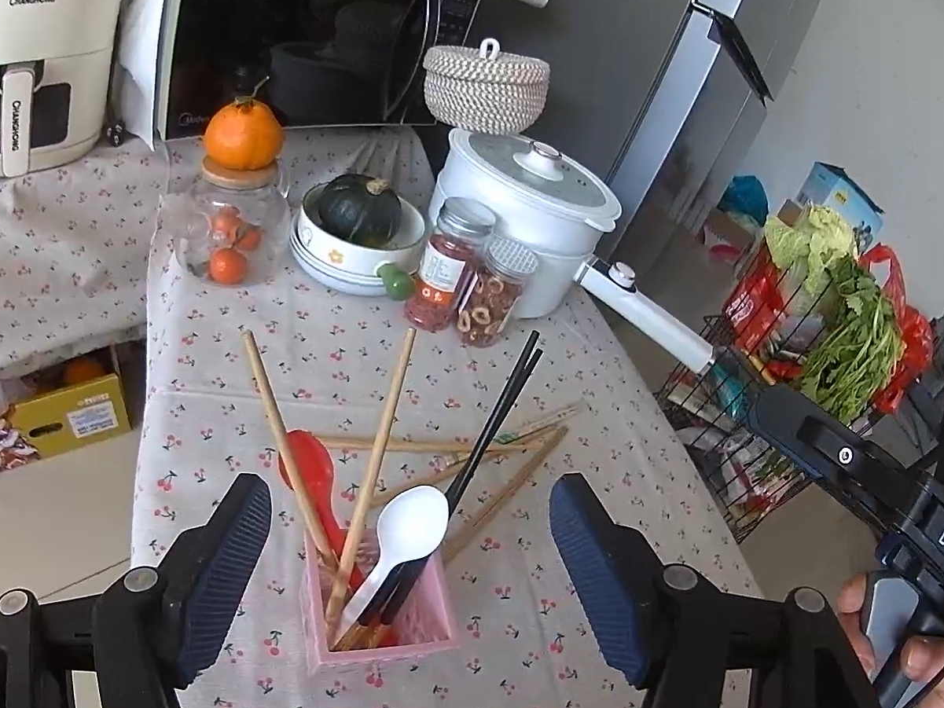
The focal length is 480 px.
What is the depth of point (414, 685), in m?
0.287
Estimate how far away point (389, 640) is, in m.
0.298
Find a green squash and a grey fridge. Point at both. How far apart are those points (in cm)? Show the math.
Green squash: at (355, 207), depth ≈ 52.4 cm
Grey fridge: at (674, 23), depth ≈ 54.6 cm
Difference across the image ≈ 60.1 cm
Depth difference = 54.6 - 52.4 = 2.2 cm
Straight-line distance = sqrt(difference across the image^2 + depth difference^2) = sqrt(60.1^2 + 2.2^2) = 60.1 cm
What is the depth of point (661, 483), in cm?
49.7
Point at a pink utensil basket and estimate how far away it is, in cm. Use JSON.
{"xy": [425, 629], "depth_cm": 26.0}
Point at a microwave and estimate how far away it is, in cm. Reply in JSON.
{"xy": [333, 27], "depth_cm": 50.8}
